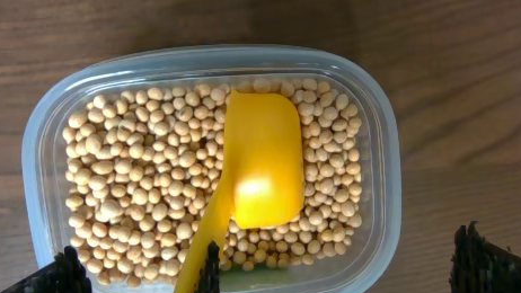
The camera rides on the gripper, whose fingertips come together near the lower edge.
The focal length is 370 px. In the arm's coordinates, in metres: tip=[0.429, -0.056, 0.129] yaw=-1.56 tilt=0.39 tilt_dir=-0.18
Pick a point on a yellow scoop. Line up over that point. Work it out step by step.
Yellow scoop: pixel (258, 193)
Where the gripper would land: (249, 221)
Error right in the image ≈ 0.004 m
Error up in the image ≈ 0.013 m
Image right, in the arm's axes = (cos(yaw), sin(yaw)) = (cos(-1.56), sin(-1.56)) = (0.011, -1.000)
Image up, in the arm's axes = (-sin(yaw), cos(yaw)) = (1.000, 0.011)
Move = error right × image right + error up × image up = 0.004 × (0.011, -1.000) + 0.013 × (1.000, 0.011) = (0.013, -0.004) m
Target = tip + move = (0.429, -0.056) + (0.013, -0.004) = (0.442, -0.060) m
Length of the move = √(0.013² + (-0.004)²) = 0.014 m
Lined up already (within 0.02 m)? 0.014 < 0.02, so yes
